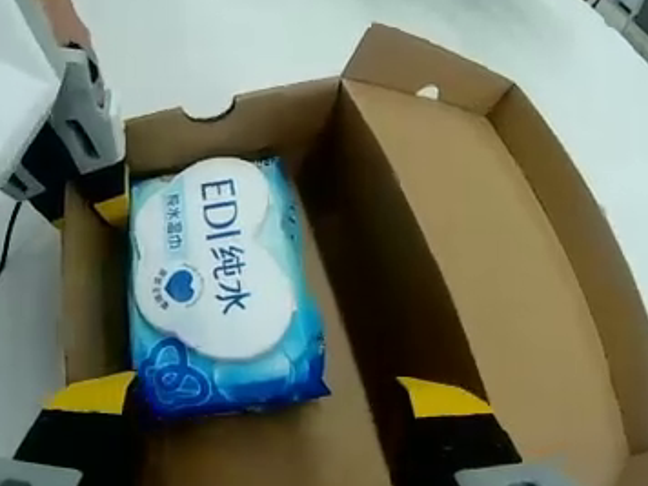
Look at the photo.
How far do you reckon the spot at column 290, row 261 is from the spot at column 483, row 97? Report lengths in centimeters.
Just about 19.7 centimeters.

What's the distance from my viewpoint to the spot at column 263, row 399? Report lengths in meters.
That's 0.164 meters.

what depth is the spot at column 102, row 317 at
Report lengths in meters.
About 0.163 meters.

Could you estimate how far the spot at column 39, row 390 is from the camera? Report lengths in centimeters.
17.8 centimeters or so.

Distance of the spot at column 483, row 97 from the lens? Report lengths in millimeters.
261 millimeters or so.

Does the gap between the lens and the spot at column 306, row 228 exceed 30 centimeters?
No.

